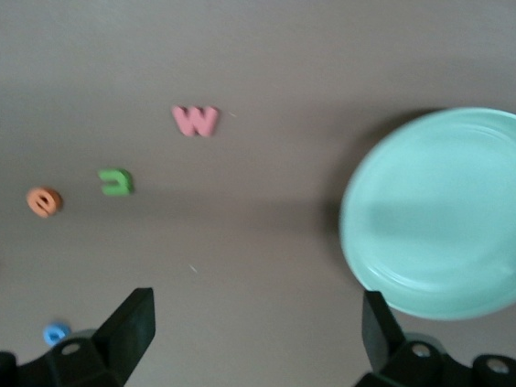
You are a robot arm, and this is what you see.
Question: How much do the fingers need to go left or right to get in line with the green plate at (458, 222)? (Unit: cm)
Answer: Close to 17.1 cm right.

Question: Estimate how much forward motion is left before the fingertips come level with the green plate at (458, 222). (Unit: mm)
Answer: Something like 157 mm.

